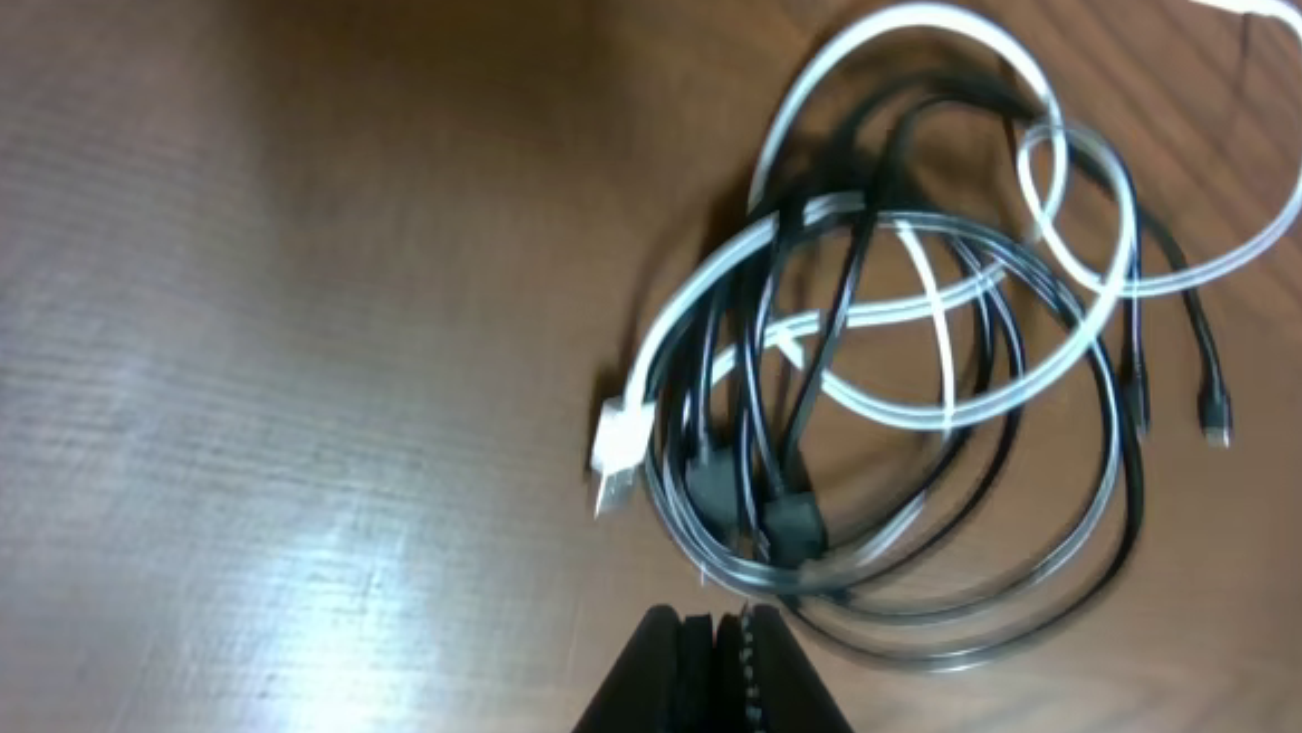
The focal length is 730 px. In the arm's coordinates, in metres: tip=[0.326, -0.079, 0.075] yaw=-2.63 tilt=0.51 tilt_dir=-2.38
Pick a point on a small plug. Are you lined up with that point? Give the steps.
Small plug: at (626, 421)
Where the gripper would land: (531, 424)
Offset right in the picture ≈ 0.020 m
Offset up in the picture ≈ 0.000 m
Picture right, in the arm's axes = (cos(yaw), sin(yaw)) = (cos(-2.63), sin(-2.63)) = (-0.872, -0.490)
Picture up, in the arm's axes = (-sin(yaw), cos(yaw)) = (0.490, -0.872)
Move = offset right · picture right + offset up · picture up = 0.020 · (-0.872, -0.490) + 0.000 · (0.490, -0.872) = (-0.017, -0.010) m
Goal = tip + move = (0.326, -0.079) + (-0.017, -0.010) = (0.309, -0.089) m
Distance to move = √((-0.017)² + (-0.010)²) = 0.01972 m
Lined up (within 0.02 m)? 0.01972 < 0.02, so yes
